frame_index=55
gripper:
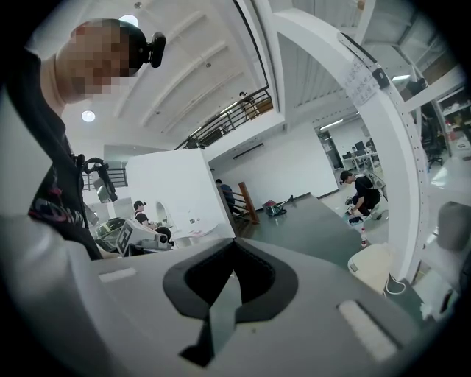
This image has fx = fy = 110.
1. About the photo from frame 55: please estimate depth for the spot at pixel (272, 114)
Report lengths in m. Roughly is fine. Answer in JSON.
{"value_m": 2.7}
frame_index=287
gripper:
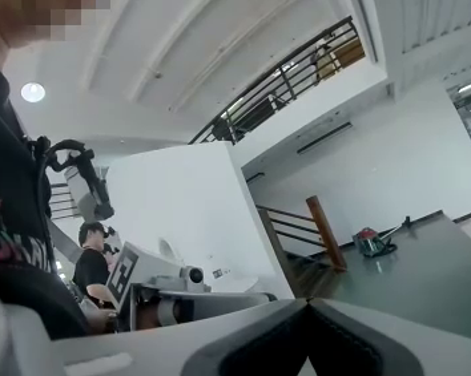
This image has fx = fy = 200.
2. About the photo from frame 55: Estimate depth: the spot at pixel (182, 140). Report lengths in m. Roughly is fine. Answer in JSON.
{"value_m": 7.0}
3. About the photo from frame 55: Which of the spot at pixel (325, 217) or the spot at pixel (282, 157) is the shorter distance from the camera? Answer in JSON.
{"value": "spot at pixel (325, 217)"}
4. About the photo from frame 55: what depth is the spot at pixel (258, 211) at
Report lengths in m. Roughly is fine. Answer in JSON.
{"value_m": 4.4}
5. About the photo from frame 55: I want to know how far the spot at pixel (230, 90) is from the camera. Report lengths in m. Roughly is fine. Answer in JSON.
{"value_m": 4.8}
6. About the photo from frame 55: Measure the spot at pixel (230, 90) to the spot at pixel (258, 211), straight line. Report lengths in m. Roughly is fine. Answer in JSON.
{"value_m": 6.2}
